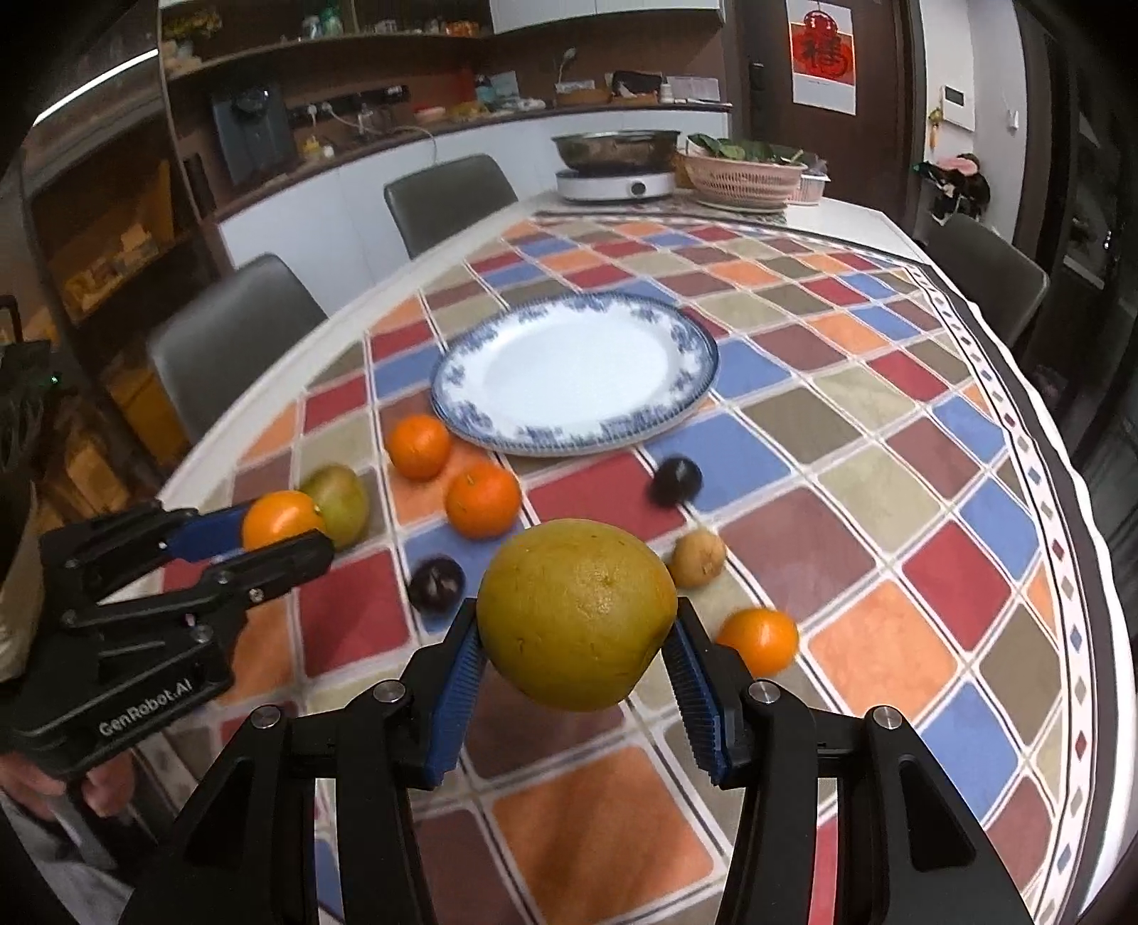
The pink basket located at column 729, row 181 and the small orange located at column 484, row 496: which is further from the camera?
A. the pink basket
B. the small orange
A
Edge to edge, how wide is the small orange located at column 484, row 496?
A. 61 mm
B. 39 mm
B
